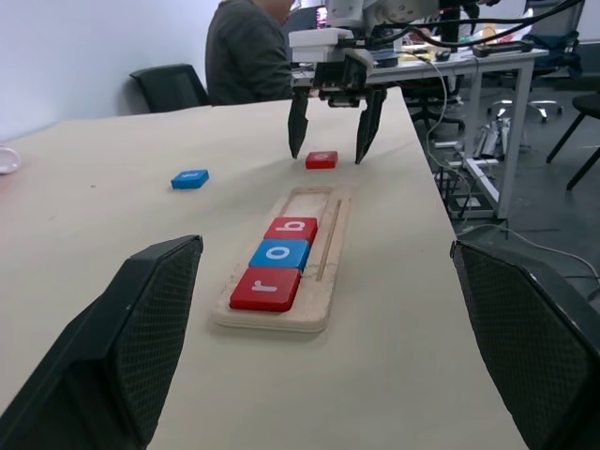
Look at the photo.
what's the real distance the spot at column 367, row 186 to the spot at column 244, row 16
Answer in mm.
The distance is about 843 mm.
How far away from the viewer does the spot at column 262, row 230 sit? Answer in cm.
Close to 26.9 cm.
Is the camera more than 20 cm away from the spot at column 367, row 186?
yes
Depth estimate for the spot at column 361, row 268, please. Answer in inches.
Close to 8.8 in.
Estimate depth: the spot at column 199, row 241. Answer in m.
The spot at column 199, row 241 sits about 0.102 m away.
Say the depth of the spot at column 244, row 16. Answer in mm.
That's 956 mm.
